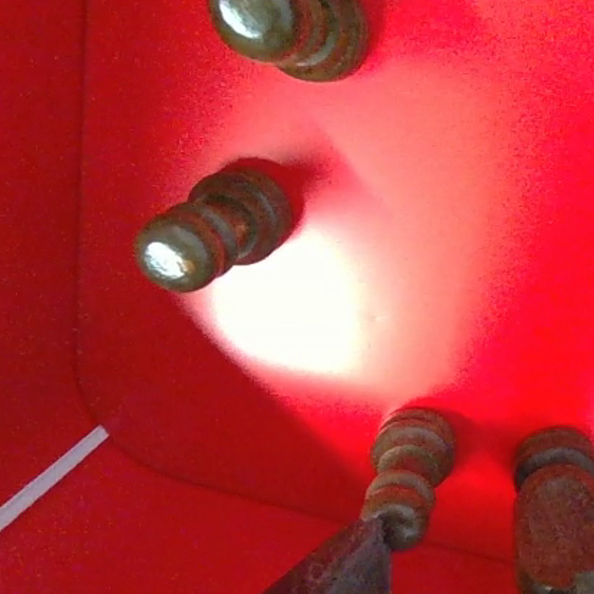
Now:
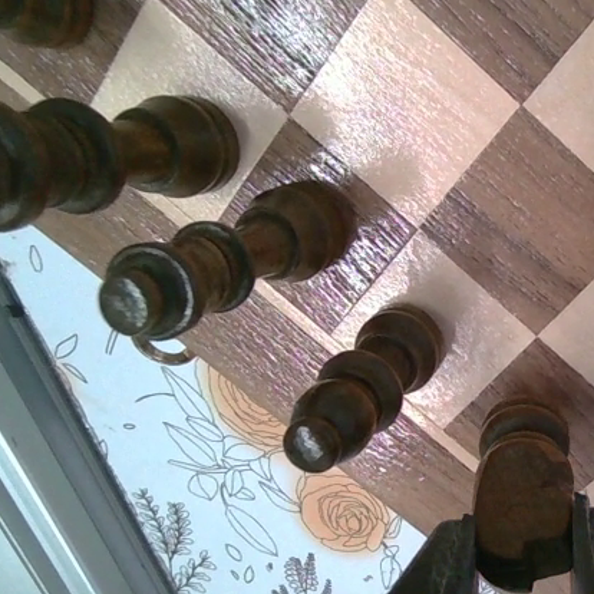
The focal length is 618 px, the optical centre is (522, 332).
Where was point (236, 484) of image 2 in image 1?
out of view
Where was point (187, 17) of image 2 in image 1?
out of view
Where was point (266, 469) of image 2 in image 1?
out of view
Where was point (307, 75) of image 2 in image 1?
out of view
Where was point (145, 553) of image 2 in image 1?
out of view
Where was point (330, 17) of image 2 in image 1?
out of view
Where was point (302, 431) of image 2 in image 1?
moved
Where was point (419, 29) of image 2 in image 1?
out of view
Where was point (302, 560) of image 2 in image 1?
out of view
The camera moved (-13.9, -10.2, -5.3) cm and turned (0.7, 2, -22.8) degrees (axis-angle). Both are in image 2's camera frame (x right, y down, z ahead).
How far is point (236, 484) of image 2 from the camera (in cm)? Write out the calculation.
Match in image 1: out of view, so can't triangulate
Estimated depth: about 17.4 cm
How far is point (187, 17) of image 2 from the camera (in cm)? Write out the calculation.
Match in image 1: out of view, so can't triangulate
Estimated depth: about 10.8 cm
